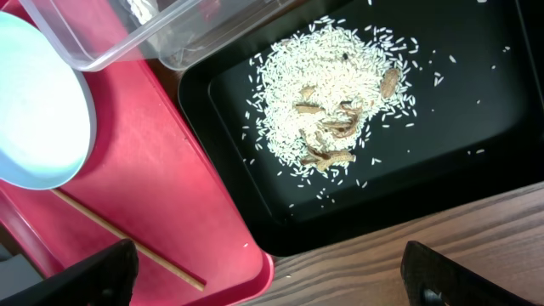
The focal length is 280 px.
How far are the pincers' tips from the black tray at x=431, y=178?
It's 209 mm.
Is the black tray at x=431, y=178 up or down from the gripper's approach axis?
Move down.
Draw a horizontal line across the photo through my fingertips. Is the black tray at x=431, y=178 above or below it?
The black tray at x=431, y=178 appears above the fingertips in the photo.
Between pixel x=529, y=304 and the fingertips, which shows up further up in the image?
In the image, the fingertips appear further up.
